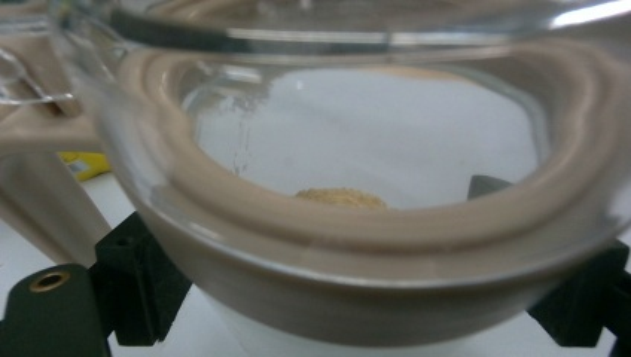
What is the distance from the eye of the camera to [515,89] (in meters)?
0.249

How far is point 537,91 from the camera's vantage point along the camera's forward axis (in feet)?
0.805

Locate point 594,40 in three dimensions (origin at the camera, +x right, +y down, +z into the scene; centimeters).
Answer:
(23.0, -11.3, 26.5)

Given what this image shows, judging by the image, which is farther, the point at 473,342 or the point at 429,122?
the point at 429,122

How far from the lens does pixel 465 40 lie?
0.904ft

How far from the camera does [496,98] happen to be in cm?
24.6

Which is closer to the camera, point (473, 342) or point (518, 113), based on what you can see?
point (473, 342)

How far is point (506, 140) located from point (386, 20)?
0.146 m

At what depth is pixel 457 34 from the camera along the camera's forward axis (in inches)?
10.95

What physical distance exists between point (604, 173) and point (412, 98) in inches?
5.00

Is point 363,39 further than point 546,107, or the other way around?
point 363,39

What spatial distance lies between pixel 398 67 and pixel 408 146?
79mm

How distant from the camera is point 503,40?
0.895 ft

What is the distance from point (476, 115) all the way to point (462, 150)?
0.038 metres

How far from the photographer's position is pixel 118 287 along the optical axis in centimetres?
6.2

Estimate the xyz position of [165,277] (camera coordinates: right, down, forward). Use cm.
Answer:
(-3.2, 2.1, 6.9)

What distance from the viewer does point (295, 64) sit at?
26.6 centimetres

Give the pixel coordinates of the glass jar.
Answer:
(343, 246)
